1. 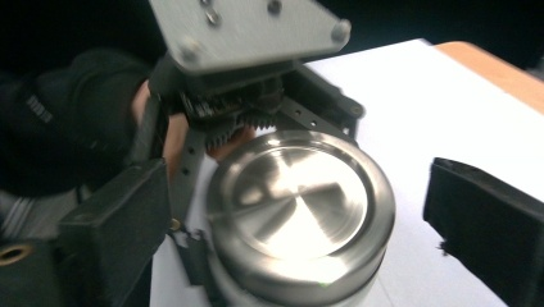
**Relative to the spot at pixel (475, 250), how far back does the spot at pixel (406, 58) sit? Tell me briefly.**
By about 0.421 m.

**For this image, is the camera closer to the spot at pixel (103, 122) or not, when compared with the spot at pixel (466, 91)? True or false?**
True.

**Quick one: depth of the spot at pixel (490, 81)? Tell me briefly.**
It's about 0.444 m away.

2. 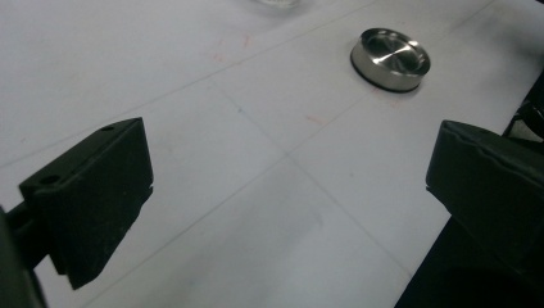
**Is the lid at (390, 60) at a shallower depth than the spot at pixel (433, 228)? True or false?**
False.

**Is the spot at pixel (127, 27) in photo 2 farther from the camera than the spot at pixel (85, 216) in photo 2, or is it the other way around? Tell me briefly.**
I'd go with the spot at pixel (127, 27) in photo 2.

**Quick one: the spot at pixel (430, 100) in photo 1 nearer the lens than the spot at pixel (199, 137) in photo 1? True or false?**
False.

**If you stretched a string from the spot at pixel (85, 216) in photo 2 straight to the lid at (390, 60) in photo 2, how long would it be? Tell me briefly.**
Estimated: 0.266 m.

